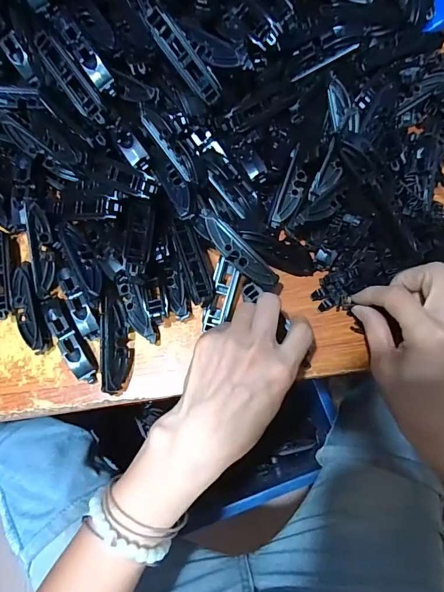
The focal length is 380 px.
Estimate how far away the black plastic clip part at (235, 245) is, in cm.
29.9
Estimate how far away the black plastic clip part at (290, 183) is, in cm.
33.3
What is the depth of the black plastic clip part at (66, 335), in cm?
31.3
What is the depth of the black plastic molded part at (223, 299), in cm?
31.7
